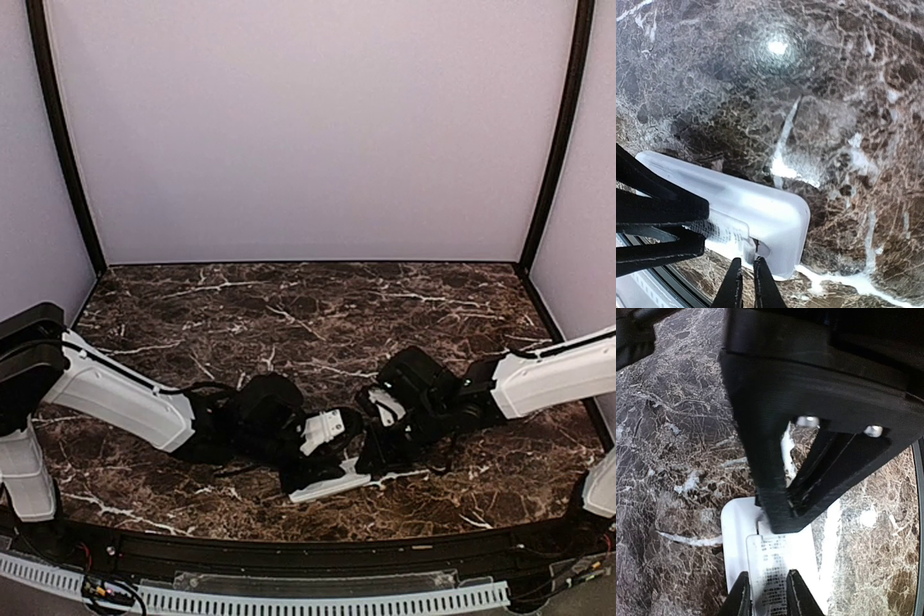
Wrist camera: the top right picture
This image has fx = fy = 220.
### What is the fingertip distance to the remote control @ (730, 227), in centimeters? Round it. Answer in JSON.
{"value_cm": 2}

